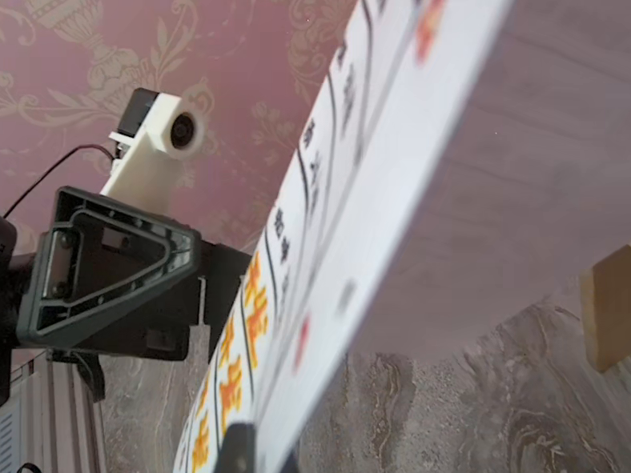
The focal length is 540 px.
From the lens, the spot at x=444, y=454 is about 531 millimetres away.
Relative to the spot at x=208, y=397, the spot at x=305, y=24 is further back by 514 millimetres.
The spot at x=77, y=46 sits 560 millimetres from the camera.
